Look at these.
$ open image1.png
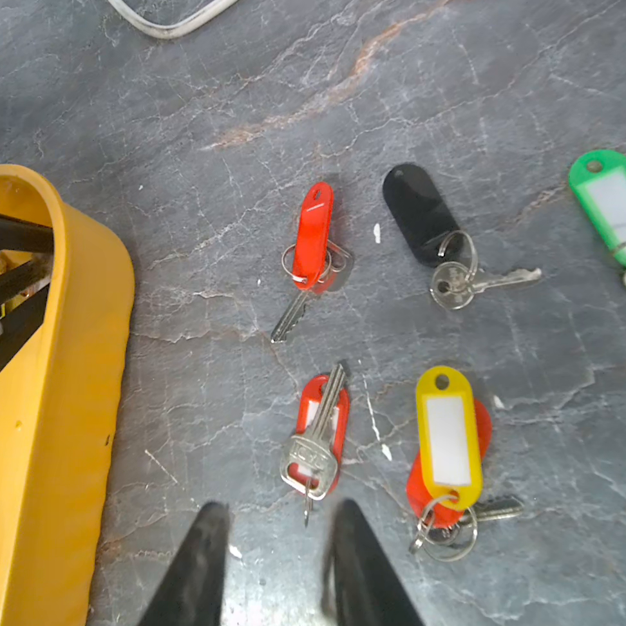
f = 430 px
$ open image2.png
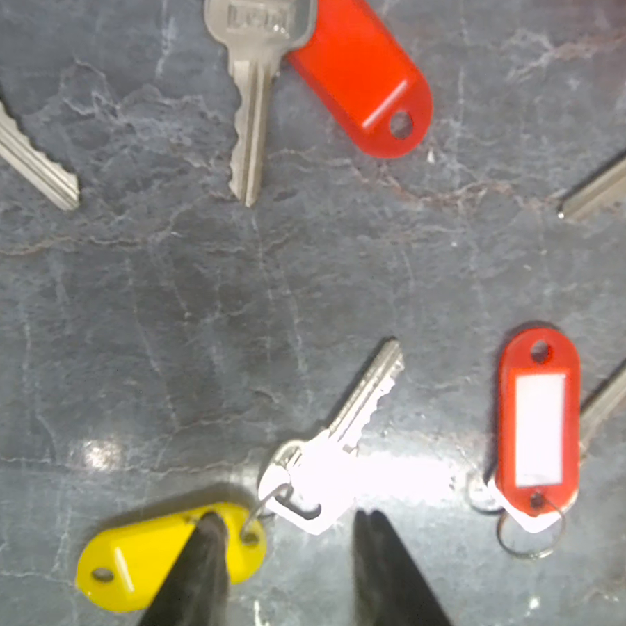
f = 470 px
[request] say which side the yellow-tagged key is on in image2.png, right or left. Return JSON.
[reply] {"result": "left"}
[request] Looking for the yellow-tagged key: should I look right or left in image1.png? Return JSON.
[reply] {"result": "right"}
